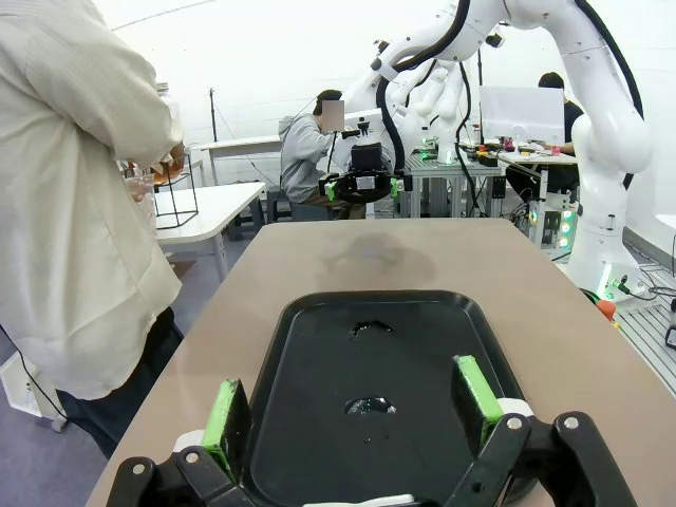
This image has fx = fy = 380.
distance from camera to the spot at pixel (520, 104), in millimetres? 2158 mm
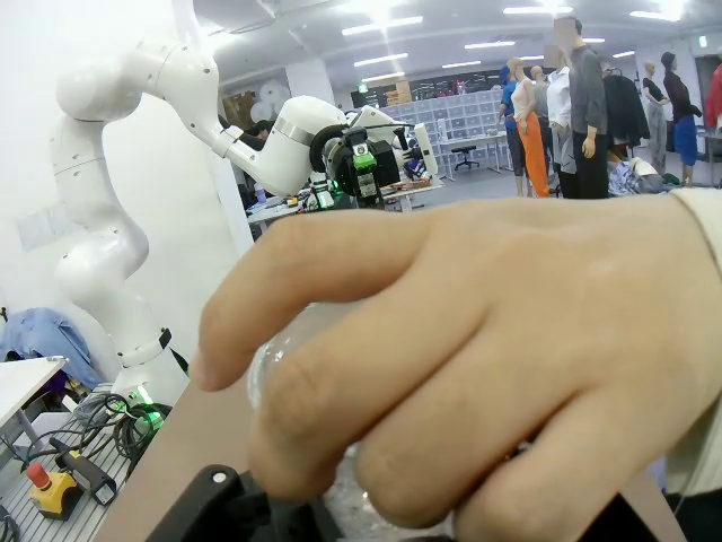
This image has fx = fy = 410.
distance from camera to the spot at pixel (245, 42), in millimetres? 4067 mm
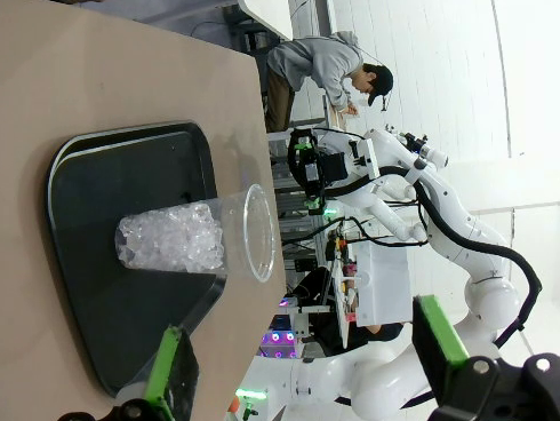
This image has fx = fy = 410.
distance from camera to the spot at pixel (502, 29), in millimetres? 3190 mm
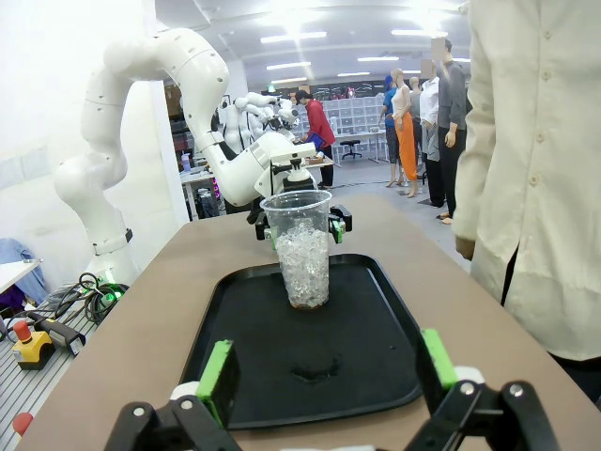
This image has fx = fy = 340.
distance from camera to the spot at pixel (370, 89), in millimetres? 5400 mm
